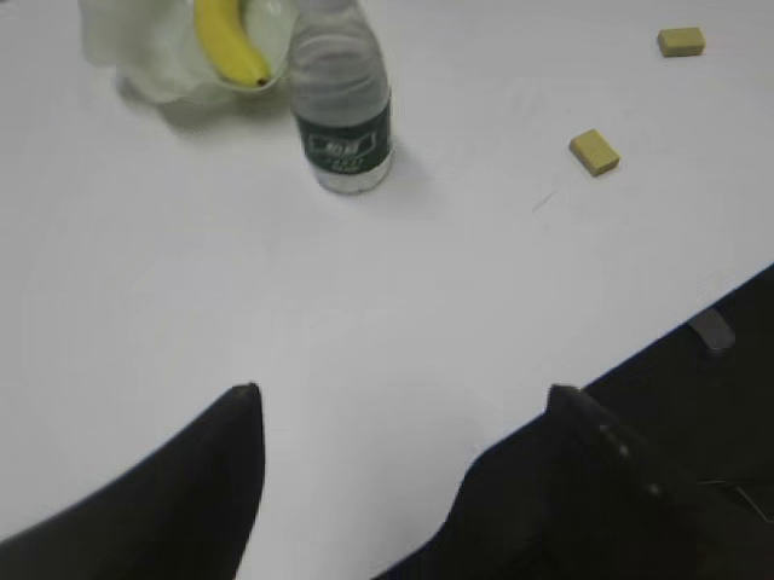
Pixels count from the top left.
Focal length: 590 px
Q: If a cloth were dragged sideways across the view toward the right, which would be the final one it met, the yellow eraser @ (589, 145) or the banana? Answer in JSON.
A: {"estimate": "the yellow eraser"}
Q: If the photo is rotated 90 degrees clockwise, which ends up farther right: the yellow eraser or the banana? Answer in JSON.
A: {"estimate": "the banana"}
Q: Cropping away the upper part of the picture bit by bit, which of the banana or the yellow eraser is the last to remain? Answer in JSON.
A: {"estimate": "the yellow eraser"}
Q: Which edge of the image, right or left, should be trimmed inward to remove the yellow eraser while keeping the banana? Answer in JSON.
A: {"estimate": "right"}
